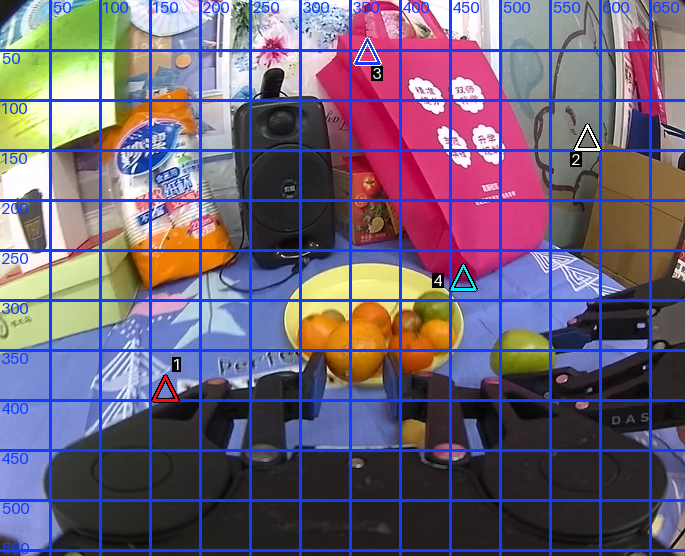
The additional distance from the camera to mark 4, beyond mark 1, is 15.4 cm.
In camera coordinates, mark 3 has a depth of 37.3 cm.
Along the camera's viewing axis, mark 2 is 79.0 cm out.
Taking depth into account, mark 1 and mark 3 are 48.5 cm apart.
